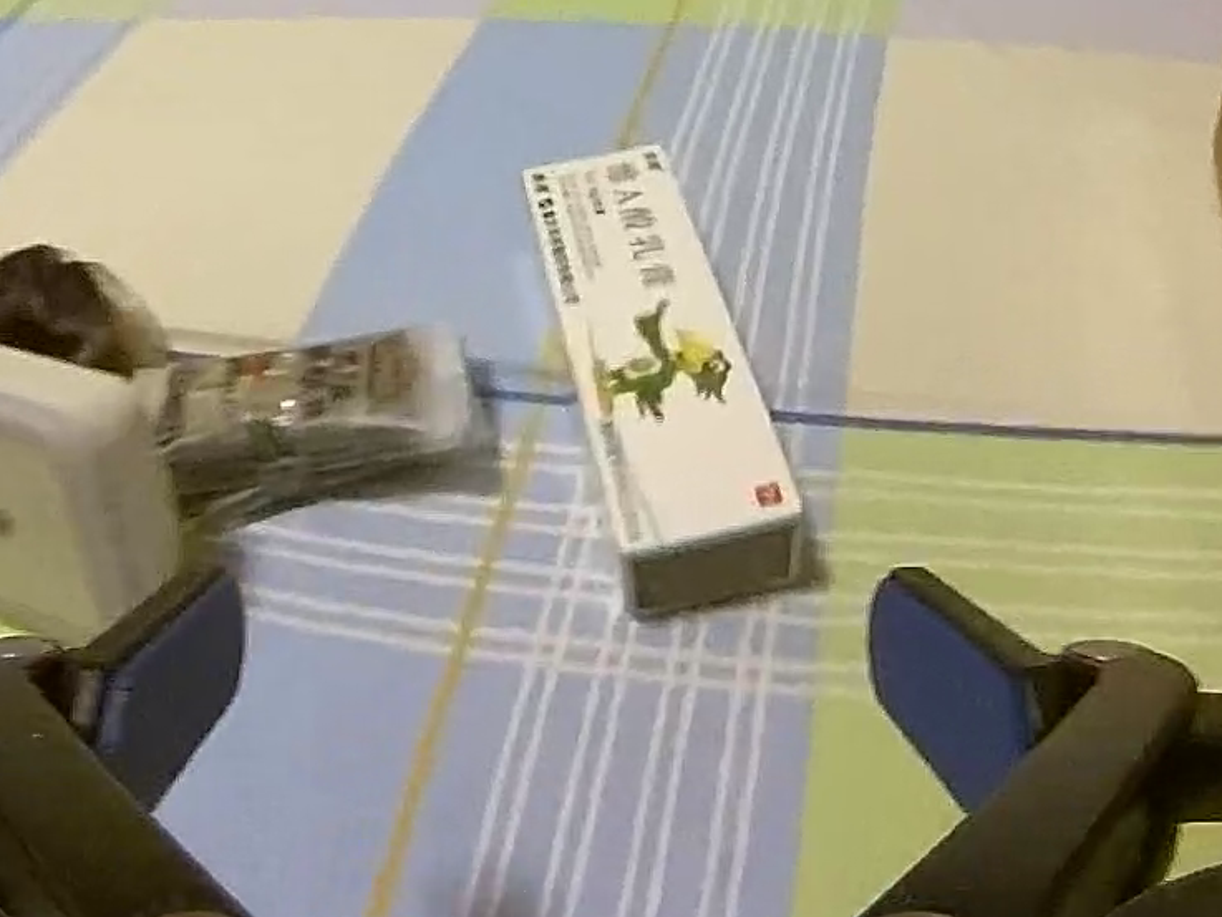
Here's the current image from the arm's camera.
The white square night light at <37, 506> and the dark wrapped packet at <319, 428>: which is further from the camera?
The dark wrapped packet
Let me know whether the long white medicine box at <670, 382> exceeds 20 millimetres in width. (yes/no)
Yes
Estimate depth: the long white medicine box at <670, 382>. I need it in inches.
11 inches
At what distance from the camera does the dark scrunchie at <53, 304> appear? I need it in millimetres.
305 millimetres
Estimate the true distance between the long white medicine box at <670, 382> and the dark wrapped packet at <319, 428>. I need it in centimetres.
8 centimetres
